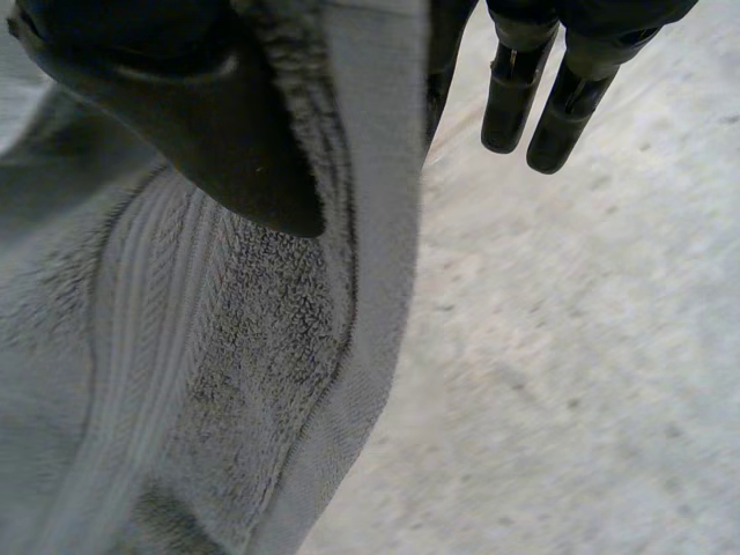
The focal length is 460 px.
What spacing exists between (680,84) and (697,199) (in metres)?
0.16

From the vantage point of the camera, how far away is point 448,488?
0.50 metres

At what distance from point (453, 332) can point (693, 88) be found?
1.500ft

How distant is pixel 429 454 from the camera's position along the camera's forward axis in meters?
0.52

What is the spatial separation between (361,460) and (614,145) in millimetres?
511

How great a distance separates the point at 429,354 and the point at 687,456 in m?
0.30

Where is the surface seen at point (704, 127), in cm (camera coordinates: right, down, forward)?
(43.9, -18.9, 58.4)

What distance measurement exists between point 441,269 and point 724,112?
0.42 meters

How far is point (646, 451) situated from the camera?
0.50 m

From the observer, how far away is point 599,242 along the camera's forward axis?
56.5 centimetres

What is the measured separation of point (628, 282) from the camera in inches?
21.69

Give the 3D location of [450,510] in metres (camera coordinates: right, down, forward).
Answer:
(0.092, 0.259, 0.496)

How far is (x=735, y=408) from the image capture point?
19.84 inches

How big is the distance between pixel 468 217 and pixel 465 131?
0.400 feet

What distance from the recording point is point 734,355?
0.52 m

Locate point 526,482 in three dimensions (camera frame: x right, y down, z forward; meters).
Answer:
(0.177, 0.231, 0.499)

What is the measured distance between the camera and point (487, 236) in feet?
1.90

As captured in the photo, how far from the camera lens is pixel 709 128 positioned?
58.3 cm
